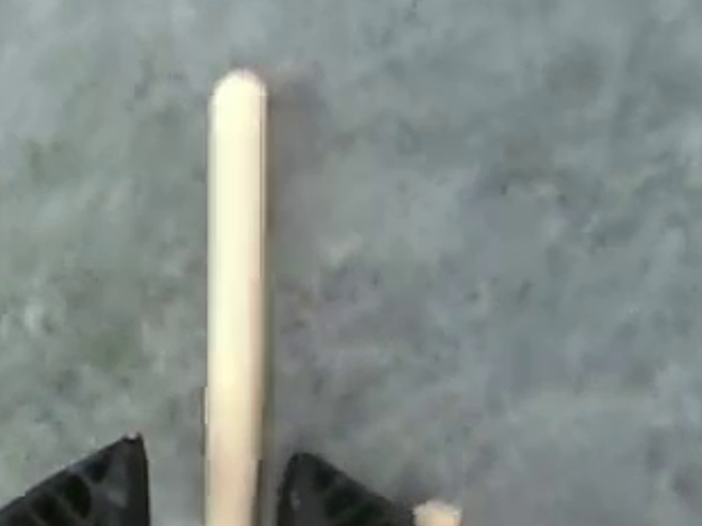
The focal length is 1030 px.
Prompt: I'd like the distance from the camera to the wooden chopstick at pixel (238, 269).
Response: 0.119 m from the camera.

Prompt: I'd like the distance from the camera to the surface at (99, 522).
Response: 0.110 m from the camera.

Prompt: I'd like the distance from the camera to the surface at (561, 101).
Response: 0.118 m from the camera.

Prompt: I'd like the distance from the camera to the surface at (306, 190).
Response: 0.121 m from the camera.

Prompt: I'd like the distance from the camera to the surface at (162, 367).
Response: 0.125 m from the camera.

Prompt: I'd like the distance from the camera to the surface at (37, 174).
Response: 0.124 m from the camera.

